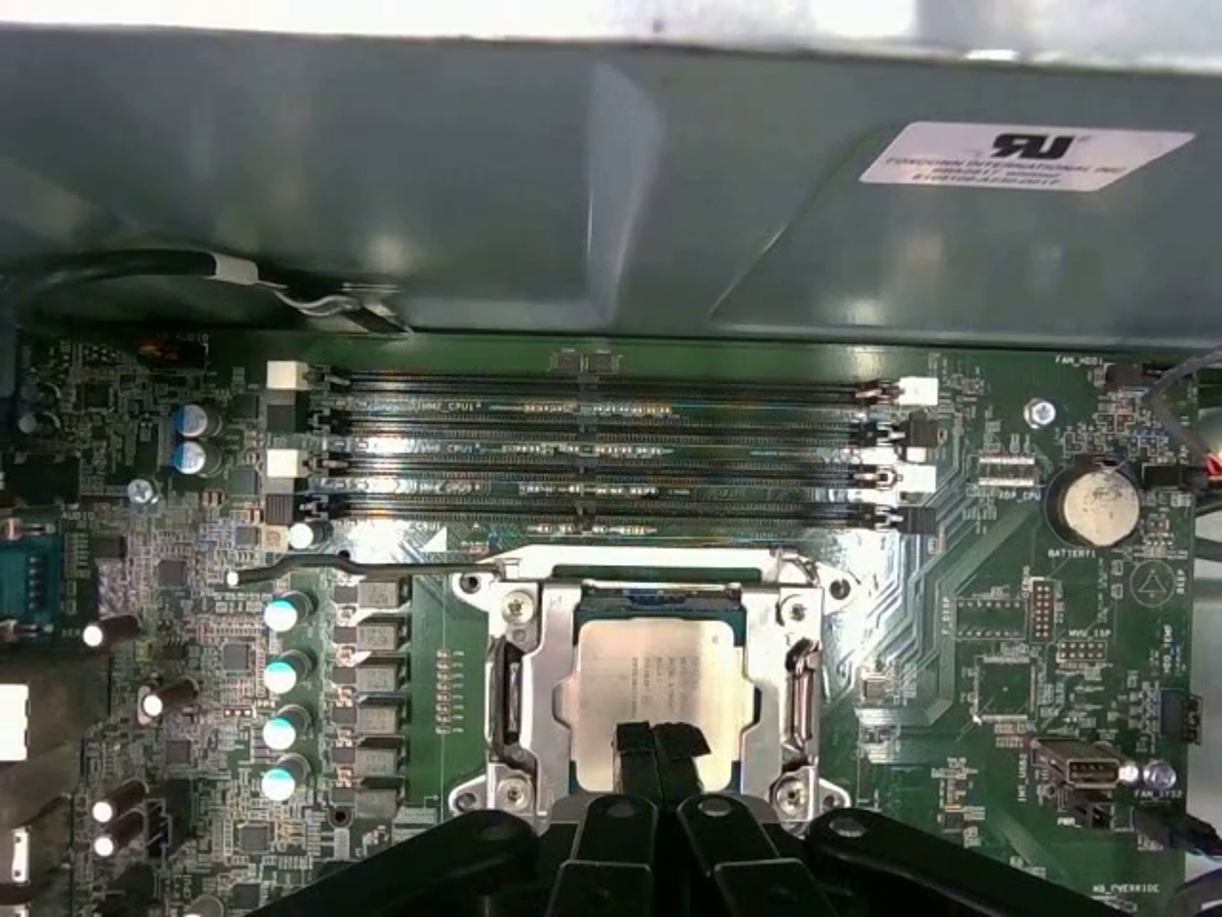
Prompt: Width of the coin battery at [1098, 501] please. Report lengths in millimetres. Tell me briefly.
Response: 23 mm or so.

Prompt: From this vantage point, how far off is the cpu cover at [545, 673] in millimetres? Tell me briefly.
Response: Approximately 186 mm.

Prompt: Taking depth into account, what's the distance between the green motherboard at [955, 633] and the cpu cover at [545, 673] in millimetres? Tell me briefly.
Response: Estimated: 107 mm.

